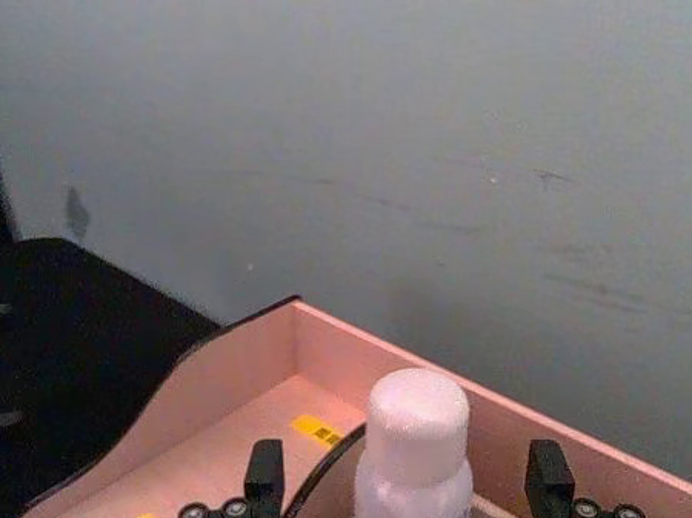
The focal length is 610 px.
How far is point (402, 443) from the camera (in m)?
0.199
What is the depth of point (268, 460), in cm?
15.3
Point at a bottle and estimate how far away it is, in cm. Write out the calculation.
Position in the image: (412, 489)
Edges: (355, 476), (472, 476)
Size in pixels = 472 - 355 = 117 px
Real size ~ 4.2 cm
Distance = focal length * real size / size in pixels = 610 * 4.2 / 117 = 21.9 cm
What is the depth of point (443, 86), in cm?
36.3
